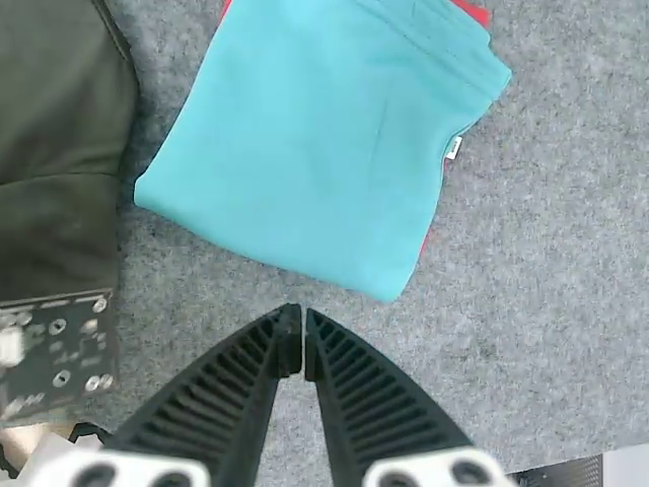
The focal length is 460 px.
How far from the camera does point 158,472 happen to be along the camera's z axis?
0.233 ft

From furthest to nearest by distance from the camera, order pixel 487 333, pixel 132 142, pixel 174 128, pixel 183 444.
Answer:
pixel 487 333 > pixel 132 142 > pixel 174 128 > pixel 183 444

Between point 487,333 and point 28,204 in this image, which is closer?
point 28,204

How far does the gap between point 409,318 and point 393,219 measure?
0.093m

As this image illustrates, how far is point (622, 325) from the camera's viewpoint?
0.360 metres

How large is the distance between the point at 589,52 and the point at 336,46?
0.198 meters

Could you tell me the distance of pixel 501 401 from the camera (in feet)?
1.115

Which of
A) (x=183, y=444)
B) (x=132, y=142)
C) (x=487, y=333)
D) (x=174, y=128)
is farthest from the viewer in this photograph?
(x=487, y=333)

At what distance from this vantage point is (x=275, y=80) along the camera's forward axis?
0.739 feet

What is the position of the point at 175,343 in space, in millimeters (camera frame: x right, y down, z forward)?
(-94, 59, 271)

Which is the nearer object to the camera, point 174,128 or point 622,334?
point 174,128

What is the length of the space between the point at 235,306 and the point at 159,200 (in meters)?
0.089

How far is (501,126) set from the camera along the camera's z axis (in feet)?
1.013

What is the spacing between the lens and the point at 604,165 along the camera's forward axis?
33.4 cm

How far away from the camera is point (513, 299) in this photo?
0.331 m

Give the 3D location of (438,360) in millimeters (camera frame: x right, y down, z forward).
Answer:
(73, 82, 321)

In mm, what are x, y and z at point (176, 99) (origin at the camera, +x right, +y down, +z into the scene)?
(-87, -80, 253)

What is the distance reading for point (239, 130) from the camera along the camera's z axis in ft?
0.727

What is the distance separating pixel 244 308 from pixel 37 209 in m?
0.120

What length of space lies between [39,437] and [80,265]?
0.108 meters

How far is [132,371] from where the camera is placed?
266mm

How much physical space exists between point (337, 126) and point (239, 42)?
61mm

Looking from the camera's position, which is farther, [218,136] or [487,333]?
[487,333]
